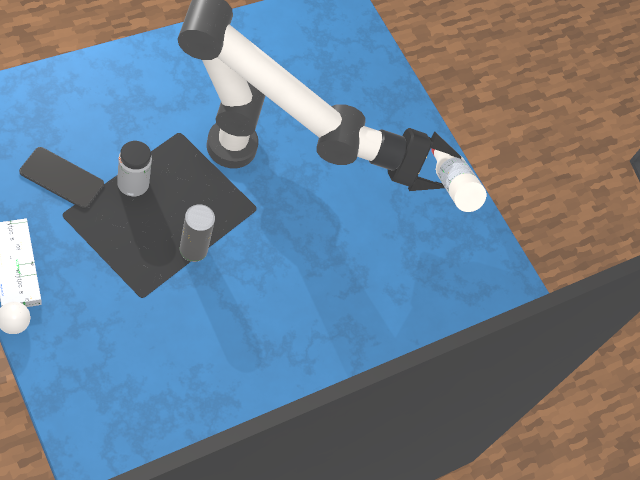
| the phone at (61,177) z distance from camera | 2.05m |
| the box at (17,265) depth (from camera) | 1.94m |
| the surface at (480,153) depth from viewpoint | 3.21m |
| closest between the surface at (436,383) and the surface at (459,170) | the surface at (436,383) |
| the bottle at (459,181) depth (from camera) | 1.98m |
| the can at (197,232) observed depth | 1.93m |
